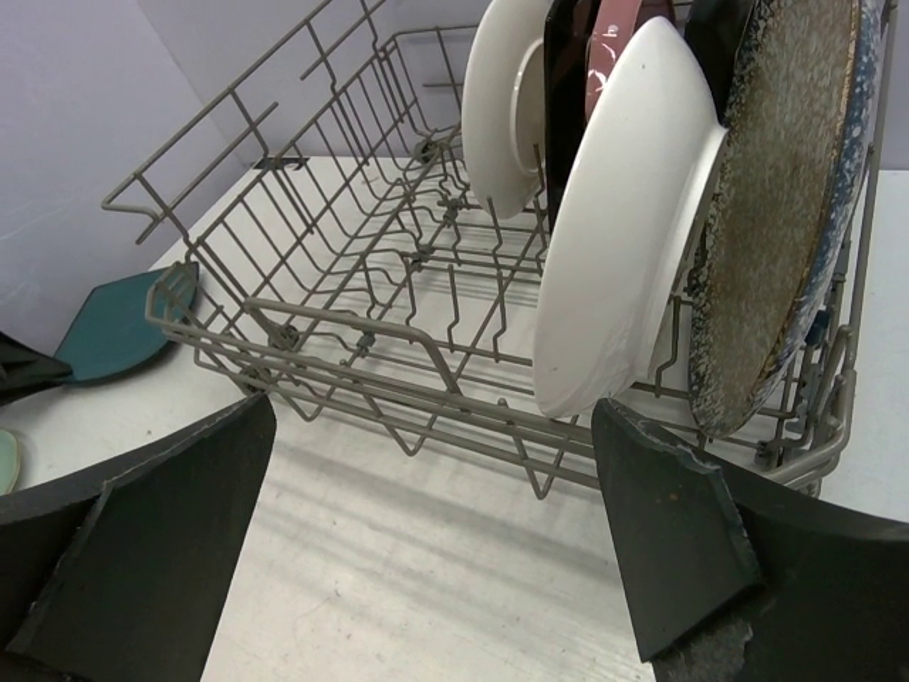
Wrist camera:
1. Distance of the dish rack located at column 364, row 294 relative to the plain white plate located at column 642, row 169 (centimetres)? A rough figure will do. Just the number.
47
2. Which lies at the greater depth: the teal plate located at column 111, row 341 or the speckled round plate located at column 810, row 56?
teal plate
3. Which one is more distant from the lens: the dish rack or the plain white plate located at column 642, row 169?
dish rack
